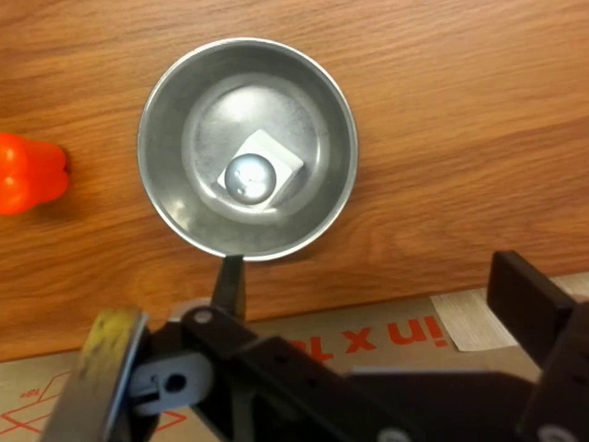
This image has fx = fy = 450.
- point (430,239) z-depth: 293mm
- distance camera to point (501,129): 277mm
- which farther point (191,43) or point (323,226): Point (191,43)
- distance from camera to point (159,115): 258mm
